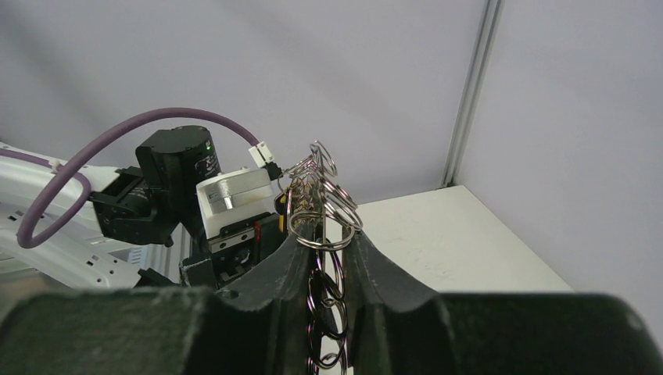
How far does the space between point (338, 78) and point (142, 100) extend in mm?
400

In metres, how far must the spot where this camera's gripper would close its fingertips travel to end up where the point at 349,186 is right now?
0.773

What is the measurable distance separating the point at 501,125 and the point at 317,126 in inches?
17.03

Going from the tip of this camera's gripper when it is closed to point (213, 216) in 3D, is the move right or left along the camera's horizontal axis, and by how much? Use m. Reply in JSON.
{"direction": "left", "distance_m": 0.095}

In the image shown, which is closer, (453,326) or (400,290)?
(453,326)

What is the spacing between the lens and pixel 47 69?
586 millimetres

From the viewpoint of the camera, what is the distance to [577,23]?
0.584 meters

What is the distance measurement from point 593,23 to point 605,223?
34.6 centimetres

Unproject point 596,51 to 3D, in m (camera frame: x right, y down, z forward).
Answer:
(0.445, -0.232, 0.561)

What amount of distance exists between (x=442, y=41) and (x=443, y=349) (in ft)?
2.770

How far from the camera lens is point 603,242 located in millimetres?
605

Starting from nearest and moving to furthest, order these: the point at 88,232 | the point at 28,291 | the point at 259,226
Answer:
the point at 259,226, the point at 88,232, the point at 28,291

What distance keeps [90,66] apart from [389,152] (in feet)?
2.196

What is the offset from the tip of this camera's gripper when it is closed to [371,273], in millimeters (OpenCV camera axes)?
(12, 4, -61)

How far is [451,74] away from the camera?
81.4cm

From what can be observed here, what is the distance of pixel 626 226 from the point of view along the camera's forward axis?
0.565 meters

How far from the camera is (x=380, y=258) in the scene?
0.100 m

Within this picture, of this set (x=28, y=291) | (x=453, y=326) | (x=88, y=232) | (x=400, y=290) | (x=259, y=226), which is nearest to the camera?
(x=453, y=326)

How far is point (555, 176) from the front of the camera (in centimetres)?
67.7

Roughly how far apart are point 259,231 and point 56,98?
0.579 metres

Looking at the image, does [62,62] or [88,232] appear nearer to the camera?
[88,232]

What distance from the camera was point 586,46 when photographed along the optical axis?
575 millimetres

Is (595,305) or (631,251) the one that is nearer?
(595,305)

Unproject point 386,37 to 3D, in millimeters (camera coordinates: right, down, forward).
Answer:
(117, -326, 718)

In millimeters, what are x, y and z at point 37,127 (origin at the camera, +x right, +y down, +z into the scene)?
(-557, -119, 633)

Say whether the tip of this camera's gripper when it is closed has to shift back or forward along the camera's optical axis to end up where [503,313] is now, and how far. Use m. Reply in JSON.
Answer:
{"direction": "back", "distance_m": 0.118}

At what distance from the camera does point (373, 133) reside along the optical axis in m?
0.848
